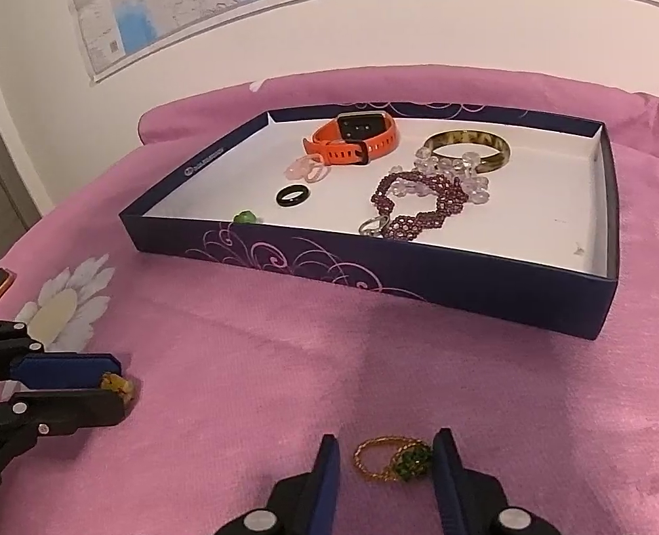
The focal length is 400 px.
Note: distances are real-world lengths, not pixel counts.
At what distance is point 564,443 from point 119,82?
2.701ft

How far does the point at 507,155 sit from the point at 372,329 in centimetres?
17.0

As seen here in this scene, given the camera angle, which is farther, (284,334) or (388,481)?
(284,334)

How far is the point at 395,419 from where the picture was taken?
0.13m

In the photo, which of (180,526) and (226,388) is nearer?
(180,526)

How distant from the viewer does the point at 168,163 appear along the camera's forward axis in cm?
44.4

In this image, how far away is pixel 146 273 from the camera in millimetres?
251

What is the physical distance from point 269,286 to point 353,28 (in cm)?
32.8

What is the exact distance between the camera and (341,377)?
0.486 feet

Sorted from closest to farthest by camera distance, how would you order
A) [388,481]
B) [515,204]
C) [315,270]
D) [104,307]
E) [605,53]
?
[388,481] < [315,270] < [515,204] < [104,307] < [605,53]

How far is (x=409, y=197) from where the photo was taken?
240 mm

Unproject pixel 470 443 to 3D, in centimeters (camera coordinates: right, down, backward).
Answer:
(4.5, 5.6, -11.4)

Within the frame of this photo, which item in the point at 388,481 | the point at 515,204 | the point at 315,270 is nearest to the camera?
the point at 388,481

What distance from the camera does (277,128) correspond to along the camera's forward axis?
0.38 metres

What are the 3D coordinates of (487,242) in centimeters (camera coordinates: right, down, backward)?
(7.8, -1.4, -19.1)

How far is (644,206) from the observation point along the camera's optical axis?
7.54 inches

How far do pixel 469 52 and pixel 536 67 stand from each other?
0.07 m

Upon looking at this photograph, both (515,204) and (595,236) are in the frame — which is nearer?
(595,236)

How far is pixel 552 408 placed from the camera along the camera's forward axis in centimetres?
11.5

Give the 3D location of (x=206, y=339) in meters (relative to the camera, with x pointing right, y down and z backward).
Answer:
(-0.060, 0.032, -0.185)

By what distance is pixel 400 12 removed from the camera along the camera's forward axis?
0.34 m

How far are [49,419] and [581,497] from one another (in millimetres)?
200

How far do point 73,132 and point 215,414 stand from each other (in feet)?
3.32
